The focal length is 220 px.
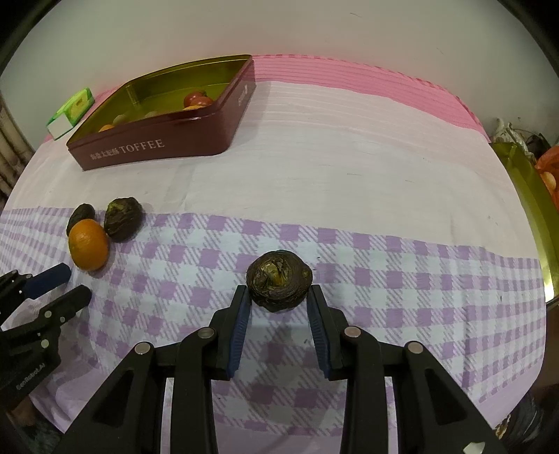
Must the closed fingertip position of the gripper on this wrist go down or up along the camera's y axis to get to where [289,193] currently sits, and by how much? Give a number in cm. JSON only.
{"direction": "up", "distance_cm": 6.9}

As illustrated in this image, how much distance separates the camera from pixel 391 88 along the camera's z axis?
269mm

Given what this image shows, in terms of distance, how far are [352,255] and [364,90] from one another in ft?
0.910

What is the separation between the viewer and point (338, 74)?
281 mm

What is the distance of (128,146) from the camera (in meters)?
0.170

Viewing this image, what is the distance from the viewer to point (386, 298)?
0.125 meters

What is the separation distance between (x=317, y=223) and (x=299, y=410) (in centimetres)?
12.5

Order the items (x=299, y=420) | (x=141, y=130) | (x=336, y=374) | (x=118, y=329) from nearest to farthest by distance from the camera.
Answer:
(x=336, y=374) → (x=299, y=420) → (x=118, y=329) → (x=141, y=130)

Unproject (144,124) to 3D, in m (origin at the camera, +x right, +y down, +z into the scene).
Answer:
(-0.121, -0.102, 0.149)

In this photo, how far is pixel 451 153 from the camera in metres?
0.199

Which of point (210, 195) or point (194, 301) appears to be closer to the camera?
point (194, 301)

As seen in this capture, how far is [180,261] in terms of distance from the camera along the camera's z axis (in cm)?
13.9

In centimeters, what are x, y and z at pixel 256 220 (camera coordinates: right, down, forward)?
(-1.5, -1.2, 15.3)

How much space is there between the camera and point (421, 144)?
7.88 inches

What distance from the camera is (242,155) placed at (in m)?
0.185

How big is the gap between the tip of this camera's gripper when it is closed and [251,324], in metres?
0.025

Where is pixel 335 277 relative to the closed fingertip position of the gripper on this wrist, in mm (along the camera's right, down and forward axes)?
(35, -11, 4)

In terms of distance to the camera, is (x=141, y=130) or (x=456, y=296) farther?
(x=141, y=130)

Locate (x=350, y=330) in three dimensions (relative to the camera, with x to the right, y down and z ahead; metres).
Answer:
(0.029, 0.037, 0.077)

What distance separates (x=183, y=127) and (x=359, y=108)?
0.699 feet

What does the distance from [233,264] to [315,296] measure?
0.060 m

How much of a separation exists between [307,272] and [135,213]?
0.137m

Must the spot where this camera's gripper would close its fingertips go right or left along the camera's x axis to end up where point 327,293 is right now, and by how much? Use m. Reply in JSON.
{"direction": "right", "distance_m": 0.029}

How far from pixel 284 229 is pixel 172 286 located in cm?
8.7

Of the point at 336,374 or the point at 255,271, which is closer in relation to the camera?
the point at 336,374

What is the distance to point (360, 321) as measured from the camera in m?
0.120

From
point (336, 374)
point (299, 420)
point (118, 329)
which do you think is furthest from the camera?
point (118, 329)
